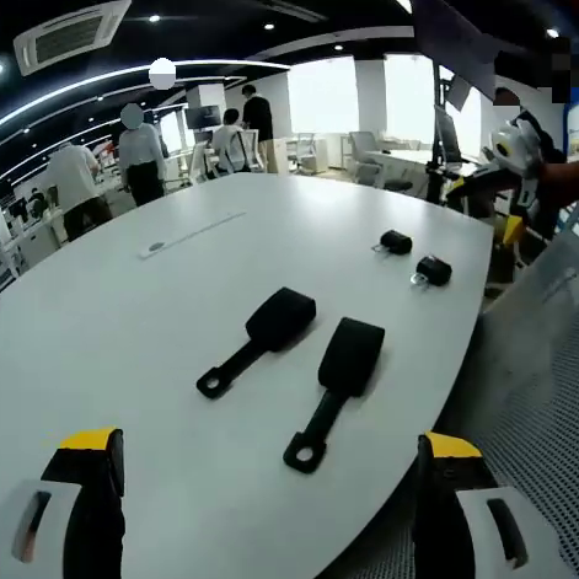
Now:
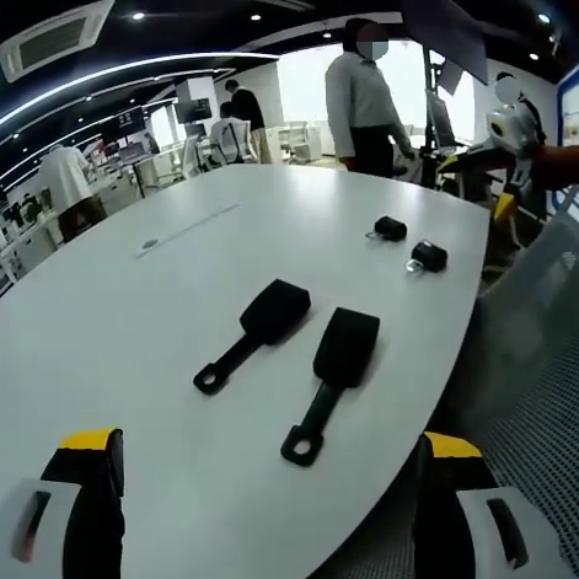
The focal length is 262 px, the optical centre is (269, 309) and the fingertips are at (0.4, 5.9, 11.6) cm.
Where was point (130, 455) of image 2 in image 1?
[129, 455]
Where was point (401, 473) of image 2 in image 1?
[402, 483]
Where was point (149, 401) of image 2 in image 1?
[150, 404]
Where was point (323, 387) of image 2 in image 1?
[327, 396]
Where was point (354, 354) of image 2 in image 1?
[358, 363]
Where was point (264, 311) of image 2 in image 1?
[270, 318]
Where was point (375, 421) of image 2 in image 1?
[378, 430]
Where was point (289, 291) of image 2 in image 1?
[295, 300]
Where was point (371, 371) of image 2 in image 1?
[375, 381]
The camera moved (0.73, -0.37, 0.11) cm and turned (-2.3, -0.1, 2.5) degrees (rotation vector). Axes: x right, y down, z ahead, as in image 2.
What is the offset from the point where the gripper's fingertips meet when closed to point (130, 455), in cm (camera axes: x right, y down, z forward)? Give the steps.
In image 1: (129, 455)
Lens distortion: too large to triangulate
Depth by eye ~ 20.3 cm
Right of the camera ~ -13.7 cm
Down from the camera ~ 14.4 cm
Offset = (right, down, depth) - fingertips = (-13.7, 14.4, 20.3) - (0.4, 5.9, 11.6) = (-14.1, 8.5, 8.7) cm
Is that point where the fingertips would close? no
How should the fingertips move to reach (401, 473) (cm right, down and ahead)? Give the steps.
In image 1: (402, 483)
Lens distortion: too large to triangulate
Depth by eye ~ 16.8 cm
Right of the camera ~ 11.1 cm
Down from the camera ~ 13.8 cm
Offset = (right, down, depth) - fingertips = (11.1, 13.8, 16.8) - (0.4, 5.9, 11.6) = (10.7, 7.9, 5.2) cm
Is that point where the fingertips would close? no
